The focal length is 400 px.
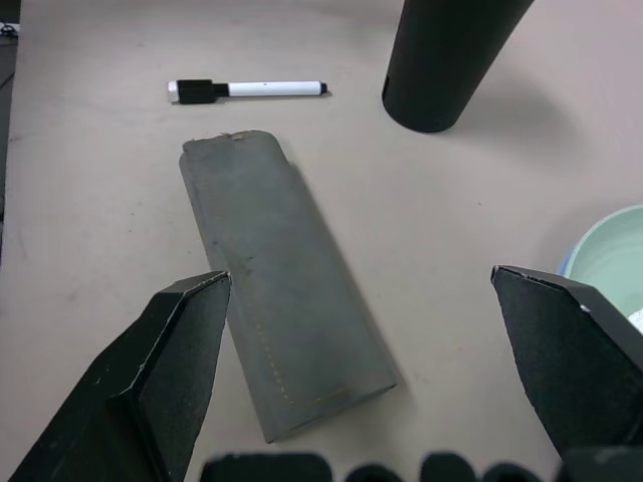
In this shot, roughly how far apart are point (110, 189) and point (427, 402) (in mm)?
209

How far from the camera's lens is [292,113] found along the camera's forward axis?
0.927 ft

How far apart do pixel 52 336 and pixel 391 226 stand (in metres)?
0.19

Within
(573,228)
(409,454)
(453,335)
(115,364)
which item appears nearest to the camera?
(115,364)

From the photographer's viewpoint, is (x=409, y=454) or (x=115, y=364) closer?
(x=115, y=364)

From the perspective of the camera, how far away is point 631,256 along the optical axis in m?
0.23

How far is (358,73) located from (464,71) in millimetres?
95

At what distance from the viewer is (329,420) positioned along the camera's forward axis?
7.05 inches

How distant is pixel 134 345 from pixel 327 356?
0.377ft

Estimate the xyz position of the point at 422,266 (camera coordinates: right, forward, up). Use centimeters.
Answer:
(6.1, 22.7, -1.4)

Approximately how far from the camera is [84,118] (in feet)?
0.84

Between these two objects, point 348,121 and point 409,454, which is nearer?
point 409,454

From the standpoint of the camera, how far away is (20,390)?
0.17 metres

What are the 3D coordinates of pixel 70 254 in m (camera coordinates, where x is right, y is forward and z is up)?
(-0.129, 0.206, -0.007)

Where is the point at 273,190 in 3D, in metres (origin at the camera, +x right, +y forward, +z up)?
(-0.023, 0.213, 0.028)

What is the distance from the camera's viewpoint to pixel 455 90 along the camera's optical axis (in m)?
0.26

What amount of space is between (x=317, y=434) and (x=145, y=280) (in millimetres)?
114

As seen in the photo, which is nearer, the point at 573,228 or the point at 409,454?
the point at 409,454

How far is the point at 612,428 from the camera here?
0.210ft

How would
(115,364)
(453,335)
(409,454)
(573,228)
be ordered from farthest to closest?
(573,228) → (453,335) → (409,454) → (115,364)

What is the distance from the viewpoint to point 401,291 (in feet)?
0.71

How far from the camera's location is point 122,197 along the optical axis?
0.23 m

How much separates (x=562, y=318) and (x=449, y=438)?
0.13 meters
